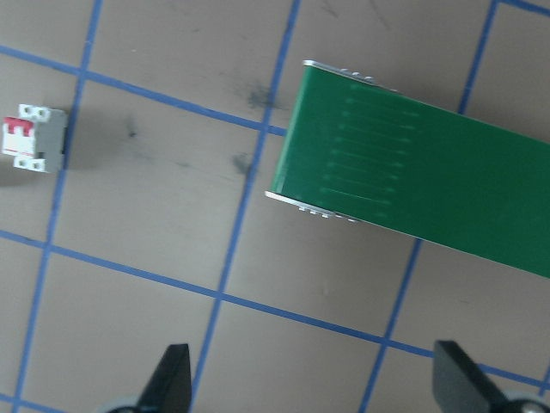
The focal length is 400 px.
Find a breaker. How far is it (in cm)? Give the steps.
Pixel: (34, 138)
Edges: (28, 170), (36, 105)
Size in pixels = √((36 - 28)² + (170 - 105)²) = 65 px
Physical size ≈ 7.8 cm
Depth = focal length × physical size / size in pixels = 400 × 7.8 / 65 = 48.0 cm
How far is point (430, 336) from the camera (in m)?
0.556
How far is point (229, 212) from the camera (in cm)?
53.6
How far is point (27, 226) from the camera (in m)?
0.539
